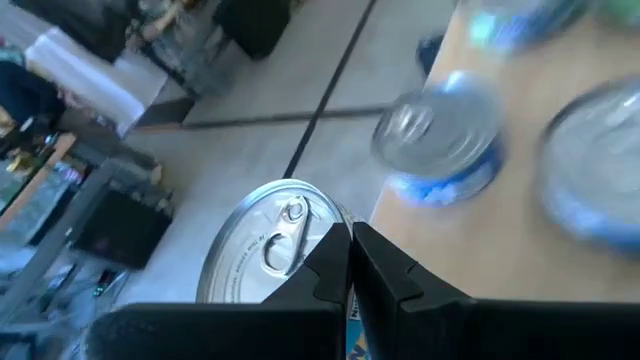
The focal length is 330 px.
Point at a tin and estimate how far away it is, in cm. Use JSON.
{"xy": [276, 226], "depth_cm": 13.1}
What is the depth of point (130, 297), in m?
2.336
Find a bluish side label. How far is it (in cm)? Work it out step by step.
Pixel: (432, 193)
Endpoints: (405, 196), (503, 159)
Span in the image = sqrt((503 - 405)^2 + (196 - 159)^2) = 105 px
Actual span ≈ 6.6 cm
Distance from the camera = focal length * actual span / span in the image = 330 * 6.6 / 105 = 20.7 cm
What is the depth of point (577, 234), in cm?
17.3
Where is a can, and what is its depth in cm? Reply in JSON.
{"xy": [438, 139], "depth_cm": 20.8}
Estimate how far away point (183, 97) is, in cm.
397.8
